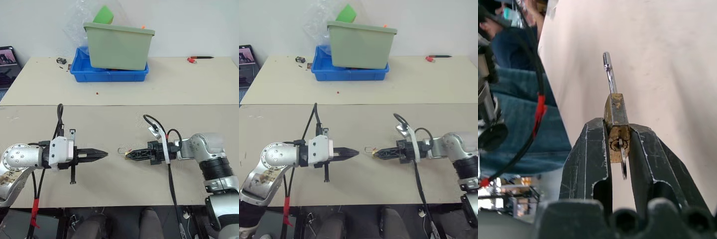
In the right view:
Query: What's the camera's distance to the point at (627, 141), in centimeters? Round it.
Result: 9 cm
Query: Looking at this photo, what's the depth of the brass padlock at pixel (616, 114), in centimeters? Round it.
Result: 10 cm
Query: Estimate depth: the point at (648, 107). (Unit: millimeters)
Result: 152 mm
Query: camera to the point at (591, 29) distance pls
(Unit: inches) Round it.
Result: 10 in
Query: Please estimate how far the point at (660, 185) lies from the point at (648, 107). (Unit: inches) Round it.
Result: 4 in
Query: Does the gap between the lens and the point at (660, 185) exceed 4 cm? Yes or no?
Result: yes
